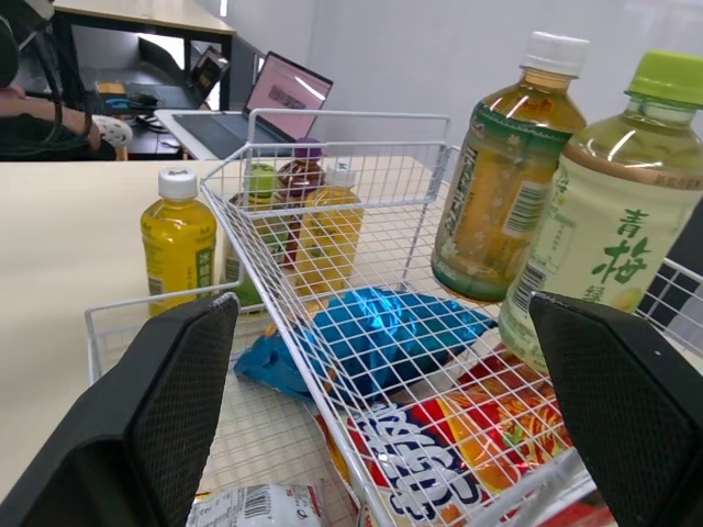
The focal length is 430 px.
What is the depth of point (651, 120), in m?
0.18
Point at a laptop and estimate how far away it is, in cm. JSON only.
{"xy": [287, 85], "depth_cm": 122.1}
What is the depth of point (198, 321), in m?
0.08
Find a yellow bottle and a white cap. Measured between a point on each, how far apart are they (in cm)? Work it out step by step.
Yellow bottle: at (179, 227), depth ≈ 37.2 cm
White cap: at (555, 54), depth ≈ 20.9 cm
Difference in the image plane ≈ 25.9 cm
Depth difference = 37.2 - 20.9 = 16.3 cm
Straight-line distance = √(difference in the image plane² + depth difference²) = √(25.9² + 16.3²) = 30.6 cm
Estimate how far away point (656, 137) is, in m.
0.17
